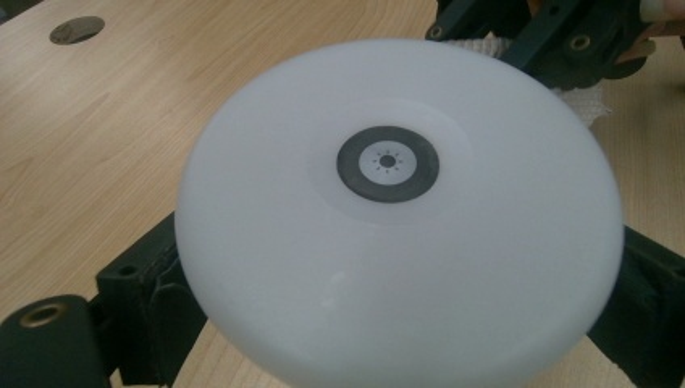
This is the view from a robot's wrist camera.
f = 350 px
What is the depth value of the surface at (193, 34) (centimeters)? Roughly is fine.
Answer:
32 centimeters
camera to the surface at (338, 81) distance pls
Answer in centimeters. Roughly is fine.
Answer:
8 centimeters
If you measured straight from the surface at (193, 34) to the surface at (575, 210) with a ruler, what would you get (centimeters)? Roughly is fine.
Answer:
35 centimeters
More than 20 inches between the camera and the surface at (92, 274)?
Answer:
no
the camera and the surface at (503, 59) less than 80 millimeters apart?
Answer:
no
